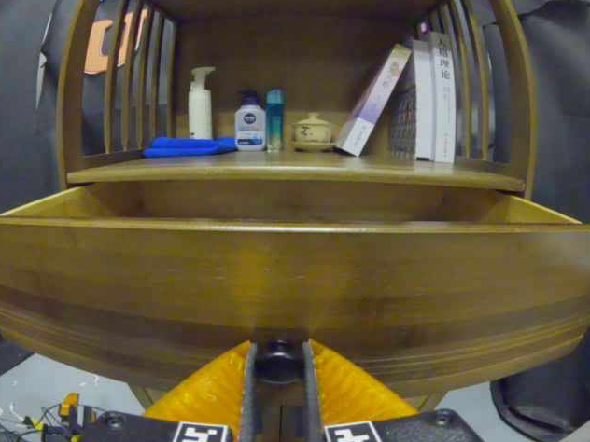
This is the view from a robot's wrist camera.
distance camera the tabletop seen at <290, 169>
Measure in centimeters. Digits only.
30
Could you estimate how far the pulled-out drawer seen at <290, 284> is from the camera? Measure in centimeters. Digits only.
14
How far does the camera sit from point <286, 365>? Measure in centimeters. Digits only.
13
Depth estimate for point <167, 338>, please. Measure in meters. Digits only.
0.15
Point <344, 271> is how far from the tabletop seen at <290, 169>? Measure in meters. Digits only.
0.18
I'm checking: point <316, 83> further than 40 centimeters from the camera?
Yes.
